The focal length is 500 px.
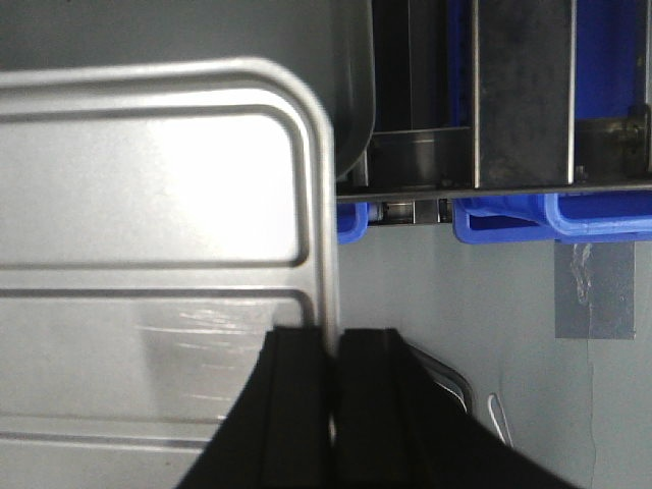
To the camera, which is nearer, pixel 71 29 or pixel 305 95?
pixel 305 95

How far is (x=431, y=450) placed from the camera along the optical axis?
0.234 ft

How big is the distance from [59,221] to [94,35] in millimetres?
162

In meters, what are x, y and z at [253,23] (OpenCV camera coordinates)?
(-0.036, -0.103, 0.255)

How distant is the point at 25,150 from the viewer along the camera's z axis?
0.447 ft

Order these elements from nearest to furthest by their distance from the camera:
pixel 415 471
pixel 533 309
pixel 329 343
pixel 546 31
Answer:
1. pixel 415 471
2. pixel 329 343
3. pixel 546 31
4. pixel 533 309

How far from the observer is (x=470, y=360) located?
105.8 centimetres

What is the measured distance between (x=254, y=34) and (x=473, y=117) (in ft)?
0.384

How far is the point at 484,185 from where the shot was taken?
242 millimetres

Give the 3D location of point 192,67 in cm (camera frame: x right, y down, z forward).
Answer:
(-3.2, -3.9, 12.3)

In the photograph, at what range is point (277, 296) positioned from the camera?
0.133m

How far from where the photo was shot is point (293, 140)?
0.416 ft

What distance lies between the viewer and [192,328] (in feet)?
0.459

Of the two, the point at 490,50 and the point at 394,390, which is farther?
the point at 490,50

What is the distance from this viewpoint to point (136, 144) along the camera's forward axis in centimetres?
13.2

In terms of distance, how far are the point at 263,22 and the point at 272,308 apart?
6.86 inches

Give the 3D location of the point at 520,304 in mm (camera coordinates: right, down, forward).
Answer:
(371, 145, 964)

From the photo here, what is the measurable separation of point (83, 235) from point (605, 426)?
100.2cm

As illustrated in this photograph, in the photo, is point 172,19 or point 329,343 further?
point 172,19

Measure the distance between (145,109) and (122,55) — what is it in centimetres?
15.6

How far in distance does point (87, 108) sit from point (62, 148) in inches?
0.51

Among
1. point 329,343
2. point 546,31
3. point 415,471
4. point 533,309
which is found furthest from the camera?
point 533,309

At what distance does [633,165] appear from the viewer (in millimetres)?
250
